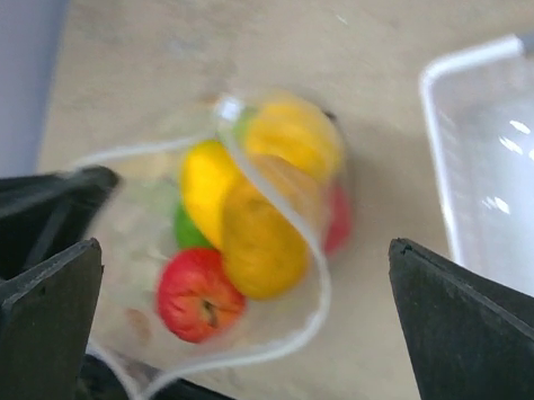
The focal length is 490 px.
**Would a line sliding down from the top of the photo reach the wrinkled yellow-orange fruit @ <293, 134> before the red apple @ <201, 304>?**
Yes

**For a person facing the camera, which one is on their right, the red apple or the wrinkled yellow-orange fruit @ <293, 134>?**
The red apple

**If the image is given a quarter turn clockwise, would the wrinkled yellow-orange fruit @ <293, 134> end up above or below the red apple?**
Below

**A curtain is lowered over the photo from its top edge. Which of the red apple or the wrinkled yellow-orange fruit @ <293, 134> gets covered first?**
The wrinkled yellow-orange fruit

